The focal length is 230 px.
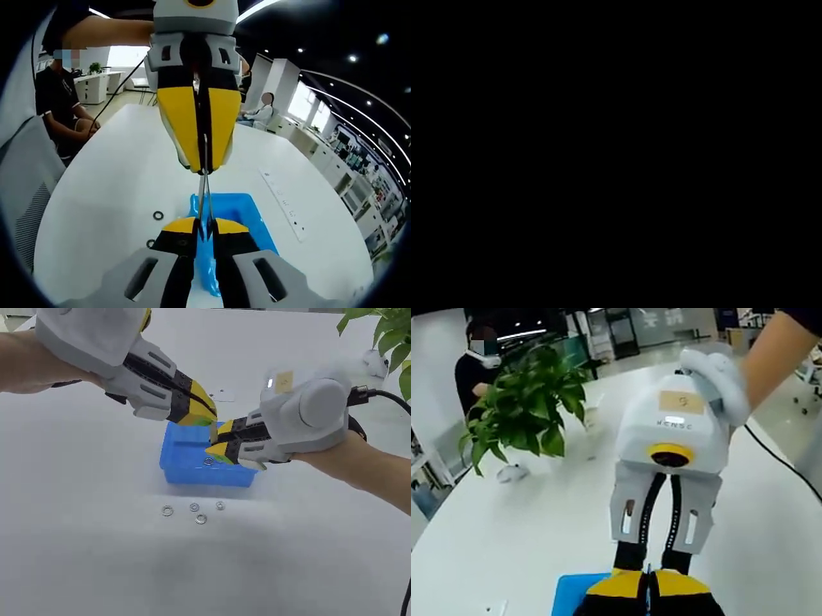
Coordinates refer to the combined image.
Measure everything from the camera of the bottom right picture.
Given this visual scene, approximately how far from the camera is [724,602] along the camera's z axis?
0.738ft

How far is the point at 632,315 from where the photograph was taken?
5.575 metres

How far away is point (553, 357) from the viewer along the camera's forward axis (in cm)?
54.4

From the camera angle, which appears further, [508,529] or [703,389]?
[508,529]

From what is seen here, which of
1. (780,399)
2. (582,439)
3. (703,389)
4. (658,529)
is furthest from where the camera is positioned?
(780,399)

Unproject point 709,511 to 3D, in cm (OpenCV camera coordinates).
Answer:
(6.9, 3.7, 15.9)

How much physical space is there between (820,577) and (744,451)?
0.338 m

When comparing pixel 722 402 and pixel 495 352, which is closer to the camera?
pixel 722 402

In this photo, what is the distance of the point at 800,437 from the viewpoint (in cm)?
156.9

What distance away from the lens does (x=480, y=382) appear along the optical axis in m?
1.176

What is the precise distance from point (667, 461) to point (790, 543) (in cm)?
28.0

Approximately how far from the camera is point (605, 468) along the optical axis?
1.897ft

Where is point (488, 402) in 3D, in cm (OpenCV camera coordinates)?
(-35.7, -16.4, 54.0)

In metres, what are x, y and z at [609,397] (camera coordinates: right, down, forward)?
(-0.038, -0.331, 1.146)

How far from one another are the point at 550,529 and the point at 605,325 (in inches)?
268.14

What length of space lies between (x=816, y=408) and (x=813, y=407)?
42 millimetres

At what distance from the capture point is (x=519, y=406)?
1.535ft

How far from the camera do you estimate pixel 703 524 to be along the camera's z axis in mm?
157

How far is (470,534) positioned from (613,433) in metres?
0.544

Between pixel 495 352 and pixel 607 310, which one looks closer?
pixel 495 352

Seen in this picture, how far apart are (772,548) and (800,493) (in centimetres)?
13.8

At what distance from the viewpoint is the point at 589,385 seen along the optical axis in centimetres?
161.5

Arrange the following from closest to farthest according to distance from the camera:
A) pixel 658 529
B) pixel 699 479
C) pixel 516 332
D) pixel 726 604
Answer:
1. pixel 699 479
2. pixel 726 604
3. pixel 658 529
4. pixel 516 332
